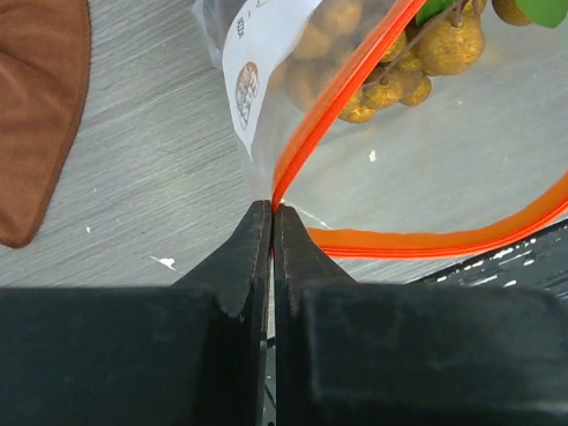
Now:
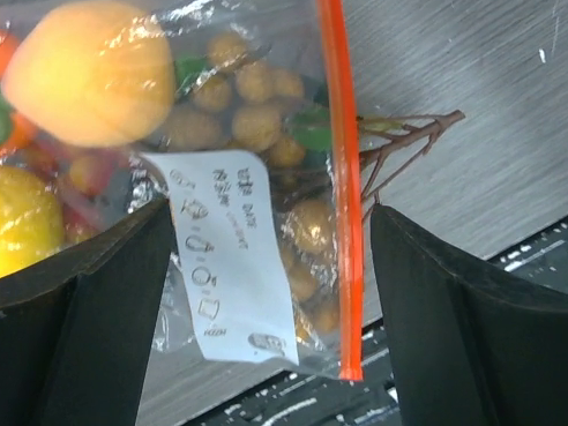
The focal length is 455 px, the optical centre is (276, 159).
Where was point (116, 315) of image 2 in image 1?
on the gripper
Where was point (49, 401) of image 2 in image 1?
on the gripper
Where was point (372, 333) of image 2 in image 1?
[481, 262]
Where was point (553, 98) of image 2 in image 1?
out of view
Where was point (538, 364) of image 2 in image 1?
on the gripper
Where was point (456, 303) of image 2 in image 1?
on the gripper
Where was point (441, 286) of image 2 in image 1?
on the gripper
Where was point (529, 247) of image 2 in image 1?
out of view
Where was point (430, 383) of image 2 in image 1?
on the gripper
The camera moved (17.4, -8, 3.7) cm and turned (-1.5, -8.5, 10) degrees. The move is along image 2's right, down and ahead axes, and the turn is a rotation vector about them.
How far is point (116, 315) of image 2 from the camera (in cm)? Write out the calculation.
Same point in image 1: it moves with the camera, so can't triangulate
Depth by eye: about 9.7 cm
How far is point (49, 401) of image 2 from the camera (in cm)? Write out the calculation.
Same point in image 1: it moves with the camera, so can't triangulate
Depth by eye: about 7.1 cm
